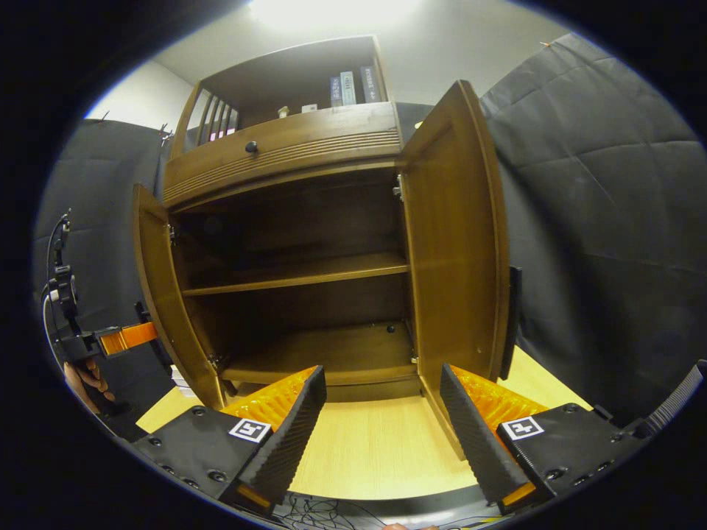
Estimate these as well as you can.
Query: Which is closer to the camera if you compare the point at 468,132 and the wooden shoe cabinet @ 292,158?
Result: the point at 468,132
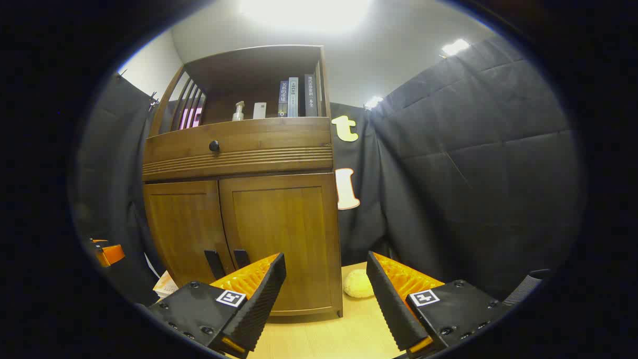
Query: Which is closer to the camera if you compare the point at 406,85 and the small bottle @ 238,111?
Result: the small bottle @ 238,111
